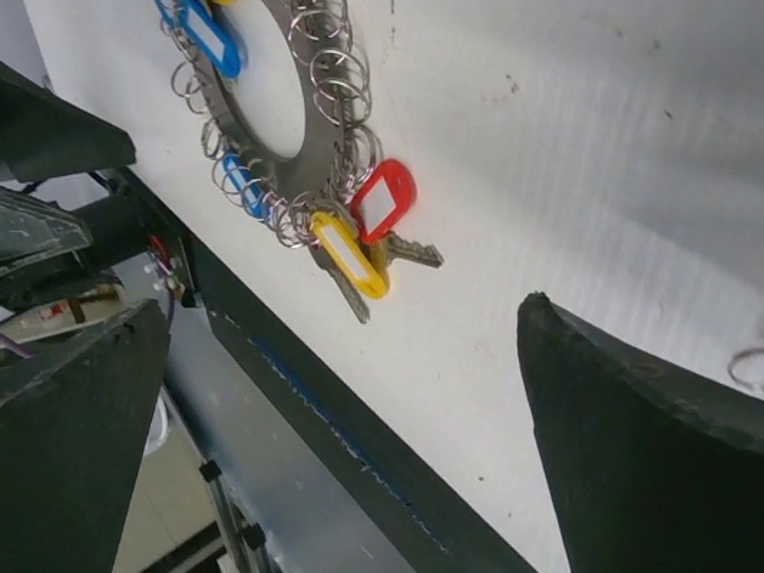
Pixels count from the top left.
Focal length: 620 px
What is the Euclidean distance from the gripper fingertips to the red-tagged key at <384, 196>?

That's about 10.0 cm.

